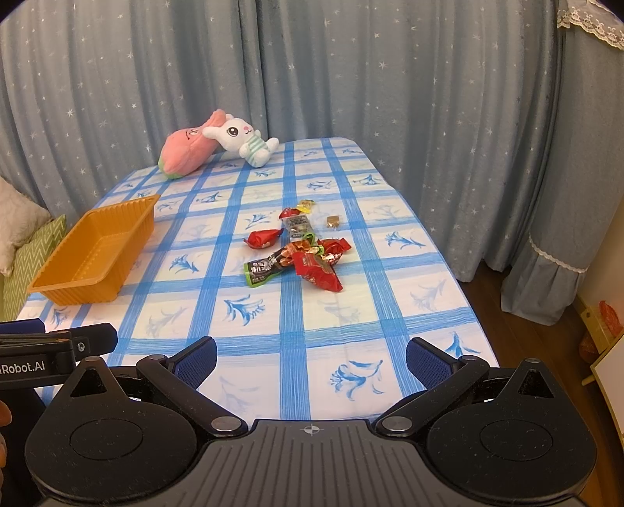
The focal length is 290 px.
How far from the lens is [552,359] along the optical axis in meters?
0.992

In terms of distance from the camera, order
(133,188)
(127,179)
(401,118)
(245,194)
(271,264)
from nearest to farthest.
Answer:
1. (271,264)
2. (245,194)
3. (133,188)
4. (127,179)
5. (401,118)

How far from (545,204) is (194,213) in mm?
1324

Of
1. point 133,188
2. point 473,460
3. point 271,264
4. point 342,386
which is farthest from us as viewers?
point 133,188

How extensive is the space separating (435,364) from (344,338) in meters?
0.229

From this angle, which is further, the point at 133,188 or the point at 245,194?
the point at 133,188

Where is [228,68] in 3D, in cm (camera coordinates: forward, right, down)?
(72.3, -25.7, -62.9)

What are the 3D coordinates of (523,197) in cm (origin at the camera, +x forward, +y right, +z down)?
(109.0, 101.2, -34.5)

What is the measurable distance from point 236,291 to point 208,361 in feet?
0.956

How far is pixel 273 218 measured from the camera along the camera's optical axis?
0.535 meters

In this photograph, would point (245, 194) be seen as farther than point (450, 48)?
No

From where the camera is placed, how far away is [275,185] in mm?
635

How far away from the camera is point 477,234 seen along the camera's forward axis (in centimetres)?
121.0

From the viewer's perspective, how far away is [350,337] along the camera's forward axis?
323 mm

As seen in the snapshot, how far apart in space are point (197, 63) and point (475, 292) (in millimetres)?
1628

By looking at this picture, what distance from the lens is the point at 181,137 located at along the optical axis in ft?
2.286

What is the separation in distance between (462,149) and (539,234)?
52.2 centimetres

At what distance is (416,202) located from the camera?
4.052 ft

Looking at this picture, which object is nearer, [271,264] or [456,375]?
[456,375]

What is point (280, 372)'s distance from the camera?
295 millimetres

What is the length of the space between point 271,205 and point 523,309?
1.323 meters

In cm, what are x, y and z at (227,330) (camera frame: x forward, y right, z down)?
(34.3, -10.3, 7.5)

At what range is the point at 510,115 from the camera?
0.826 meters
